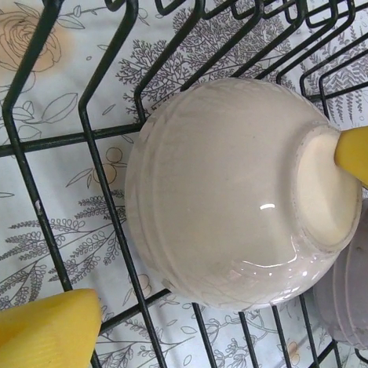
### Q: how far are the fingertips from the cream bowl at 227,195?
Around 35 mm.

